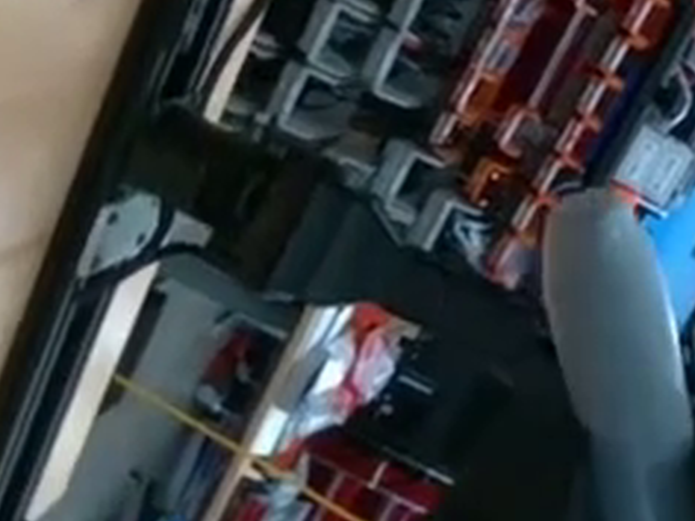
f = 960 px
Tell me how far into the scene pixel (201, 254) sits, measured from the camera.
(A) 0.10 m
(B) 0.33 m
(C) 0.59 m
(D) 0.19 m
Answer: C
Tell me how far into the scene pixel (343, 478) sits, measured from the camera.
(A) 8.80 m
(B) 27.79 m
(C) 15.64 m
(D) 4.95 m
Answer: D
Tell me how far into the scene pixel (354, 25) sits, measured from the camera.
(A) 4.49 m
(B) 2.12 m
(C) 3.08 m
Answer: B
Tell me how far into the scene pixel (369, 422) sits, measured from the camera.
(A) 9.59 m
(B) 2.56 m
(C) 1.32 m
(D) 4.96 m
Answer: D
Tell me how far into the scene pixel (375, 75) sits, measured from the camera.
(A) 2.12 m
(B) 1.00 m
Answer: A
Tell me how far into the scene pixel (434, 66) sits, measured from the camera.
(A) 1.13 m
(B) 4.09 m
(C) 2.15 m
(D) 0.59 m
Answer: C
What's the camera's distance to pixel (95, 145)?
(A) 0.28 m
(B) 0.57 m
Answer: B
